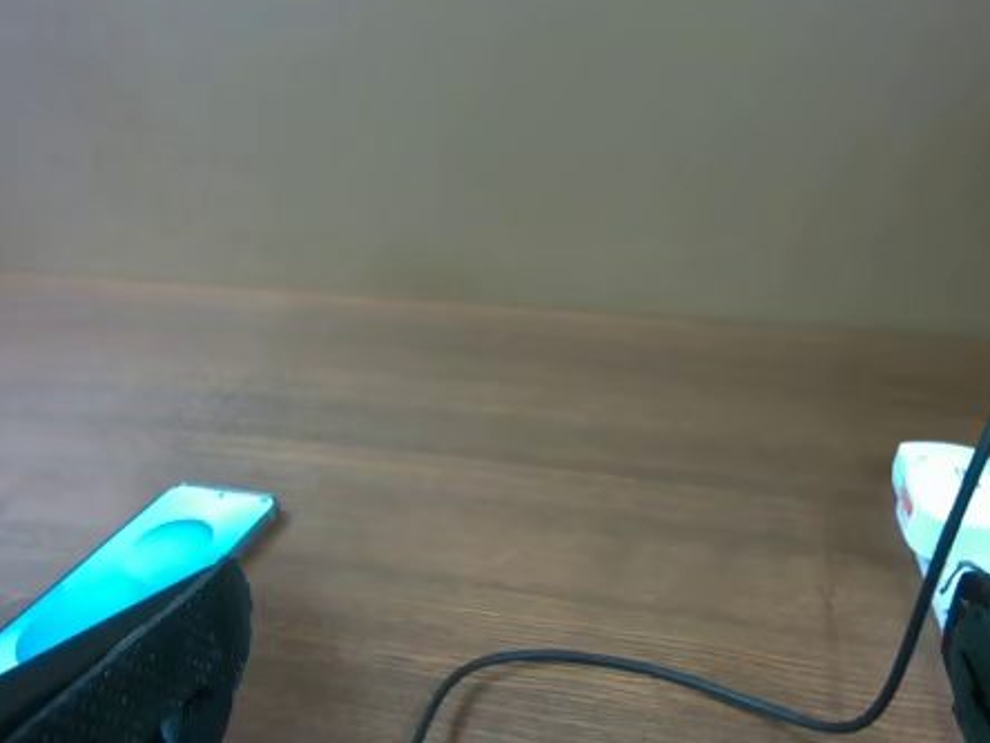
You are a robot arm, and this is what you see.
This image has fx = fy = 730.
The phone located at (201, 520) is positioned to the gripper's left.
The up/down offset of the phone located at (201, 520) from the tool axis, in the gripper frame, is 17 centimeters down.
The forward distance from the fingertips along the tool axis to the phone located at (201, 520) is 23 centimeters.
